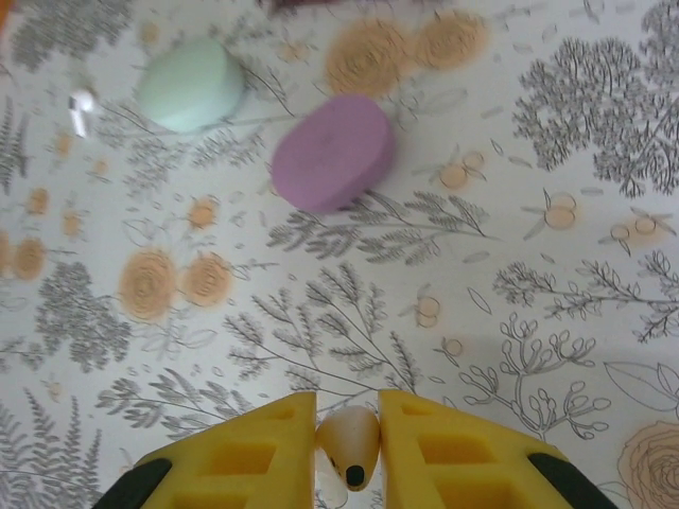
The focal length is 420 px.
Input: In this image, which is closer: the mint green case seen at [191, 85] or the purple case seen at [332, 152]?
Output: The purple case.
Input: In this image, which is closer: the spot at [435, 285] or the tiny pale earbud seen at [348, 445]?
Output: The tiny pale earbud seen at [348, 445].
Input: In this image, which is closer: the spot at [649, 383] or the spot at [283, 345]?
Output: The spot at [649, 383].
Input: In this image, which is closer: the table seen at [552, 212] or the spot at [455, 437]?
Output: The spot at [455, 437].
